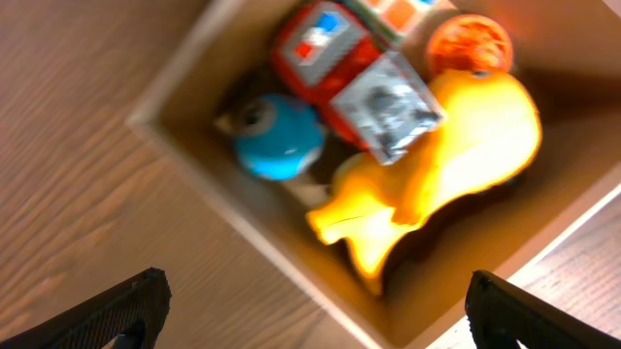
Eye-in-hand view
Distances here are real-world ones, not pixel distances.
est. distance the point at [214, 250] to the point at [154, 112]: 5.8 inches
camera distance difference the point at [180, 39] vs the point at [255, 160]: 2.0 inches
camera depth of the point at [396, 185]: 6.8 inches
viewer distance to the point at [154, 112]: 6.2 inches
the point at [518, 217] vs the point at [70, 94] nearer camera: The point at [518, 217]
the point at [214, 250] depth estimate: 10.6 inches
